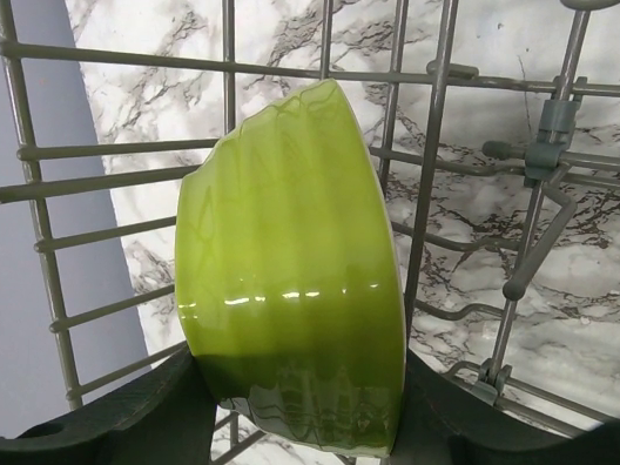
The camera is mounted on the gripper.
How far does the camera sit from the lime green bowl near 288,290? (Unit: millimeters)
97 mm
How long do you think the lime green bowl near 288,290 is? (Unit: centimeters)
8.8 cm
